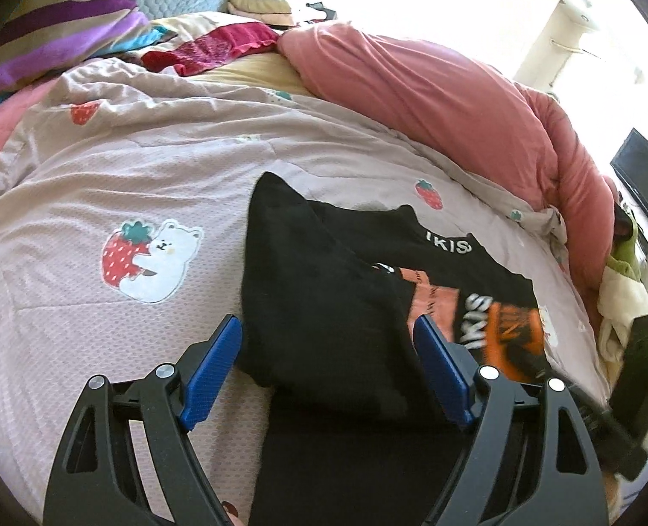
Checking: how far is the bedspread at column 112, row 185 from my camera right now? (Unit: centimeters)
~19.7 centimeters
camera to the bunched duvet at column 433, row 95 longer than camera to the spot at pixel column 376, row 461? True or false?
true
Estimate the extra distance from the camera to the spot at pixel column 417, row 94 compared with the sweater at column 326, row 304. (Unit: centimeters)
~24.0 centimeters
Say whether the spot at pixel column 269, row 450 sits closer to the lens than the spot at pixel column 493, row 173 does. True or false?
true
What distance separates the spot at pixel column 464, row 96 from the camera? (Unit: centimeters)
~38.9 centimeters
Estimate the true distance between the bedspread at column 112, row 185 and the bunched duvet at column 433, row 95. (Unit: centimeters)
~53.8 centimeters
